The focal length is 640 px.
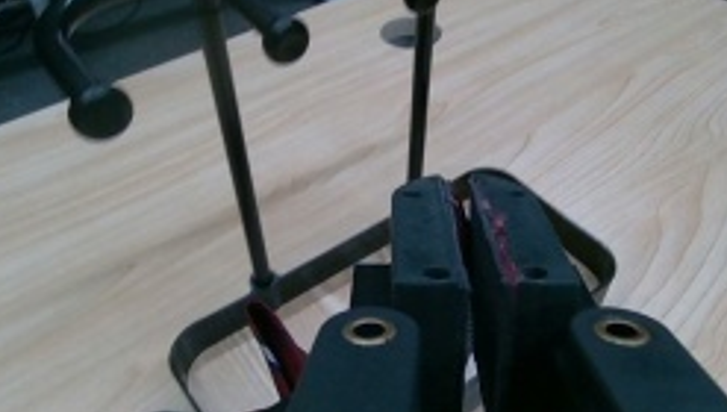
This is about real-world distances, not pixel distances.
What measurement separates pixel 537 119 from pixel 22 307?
326 millimetres

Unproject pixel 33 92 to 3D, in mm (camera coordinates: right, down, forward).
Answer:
(-804, -278, 1591)

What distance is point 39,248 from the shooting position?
1.193 feet

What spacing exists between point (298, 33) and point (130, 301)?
0.226m

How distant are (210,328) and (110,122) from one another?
17.2cm

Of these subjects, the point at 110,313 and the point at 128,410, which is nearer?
the point at 128,410

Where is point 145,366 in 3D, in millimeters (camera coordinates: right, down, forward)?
(-103, 76, 310)

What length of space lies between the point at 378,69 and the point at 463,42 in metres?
0.076

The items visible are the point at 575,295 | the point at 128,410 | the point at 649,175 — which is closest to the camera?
the point at 575,295

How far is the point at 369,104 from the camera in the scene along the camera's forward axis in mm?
446

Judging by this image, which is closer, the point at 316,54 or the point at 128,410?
the point at 128,410

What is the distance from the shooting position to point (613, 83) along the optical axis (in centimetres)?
45.3

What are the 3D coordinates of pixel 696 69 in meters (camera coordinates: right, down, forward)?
(0.250, -0.103, 0.464)

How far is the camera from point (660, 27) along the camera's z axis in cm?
50.5

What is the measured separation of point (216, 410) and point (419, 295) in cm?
22.8

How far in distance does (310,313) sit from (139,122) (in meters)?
0.209

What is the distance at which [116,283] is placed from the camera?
0.345 m

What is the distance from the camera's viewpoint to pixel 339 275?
12.99 inches

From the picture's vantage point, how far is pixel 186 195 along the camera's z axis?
38.9 cm

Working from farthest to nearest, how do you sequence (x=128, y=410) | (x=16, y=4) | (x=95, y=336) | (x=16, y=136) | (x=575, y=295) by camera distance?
1. (x=16, y=4)
2. (x=16, y=136)
3. (x=95, y=336)
4. (x=128, y=410)
5. (x=575, y=295)

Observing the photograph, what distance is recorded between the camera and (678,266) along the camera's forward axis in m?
0.336

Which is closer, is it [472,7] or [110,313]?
[110,313]

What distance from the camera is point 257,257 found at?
0.288 m
